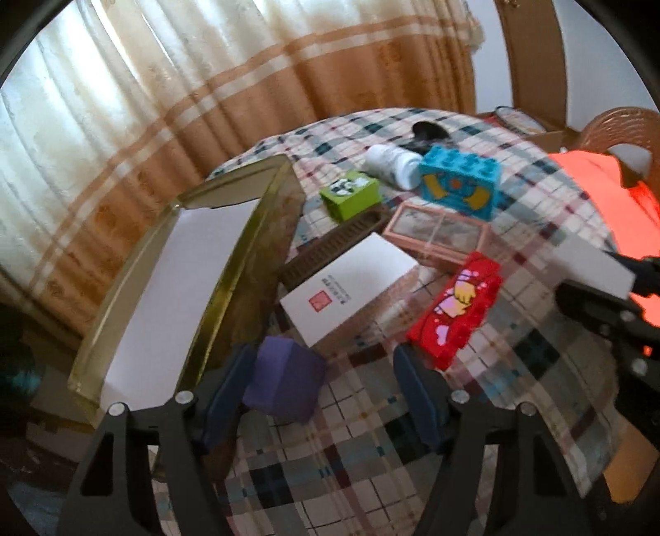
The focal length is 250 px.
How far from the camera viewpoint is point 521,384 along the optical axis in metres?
0.09

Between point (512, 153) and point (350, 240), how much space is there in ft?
0.67

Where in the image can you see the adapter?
[594,263]

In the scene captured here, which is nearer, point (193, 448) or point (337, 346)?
point (193, 448)

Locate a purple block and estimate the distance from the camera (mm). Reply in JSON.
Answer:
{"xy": [284, 383], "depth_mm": 111}

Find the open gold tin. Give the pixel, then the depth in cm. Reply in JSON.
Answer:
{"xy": [164, 263], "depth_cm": 27.0}

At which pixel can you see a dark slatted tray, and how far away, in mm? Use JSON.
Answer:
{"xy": [330, 243], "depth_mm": 187}

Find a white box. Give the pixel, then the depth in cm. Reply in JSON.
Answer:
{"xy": [350, 284], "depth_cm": 14.3}

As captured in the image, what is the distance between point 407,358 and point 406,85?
2.762 ft

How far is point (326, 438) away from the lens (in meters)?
0.12

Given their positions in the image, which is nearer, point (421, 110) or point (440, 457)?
point (440, 457)

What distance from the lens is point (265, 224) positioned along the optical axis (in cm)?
18.1

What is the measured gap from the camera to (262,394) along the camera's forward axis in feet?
0.35

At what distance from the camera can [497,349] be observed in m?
0.11

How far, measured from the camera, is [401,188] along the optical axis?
0.20 m

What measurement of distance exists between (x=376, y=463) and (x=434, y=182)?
0.636ft

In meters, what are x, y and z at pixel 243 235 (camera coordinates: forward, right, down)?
(0.159, -0.052, -0.031)

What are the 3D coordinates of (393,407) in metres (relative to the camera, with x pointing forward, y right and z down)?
(0.114, 0.036, 0.064)

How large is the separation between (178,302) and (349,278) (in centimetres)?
17.4

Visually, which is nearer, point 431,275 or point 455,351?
point 455,351

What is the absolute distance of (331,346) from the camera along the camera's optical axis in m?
0.14

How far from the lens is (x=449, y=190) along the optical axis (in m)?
0.17
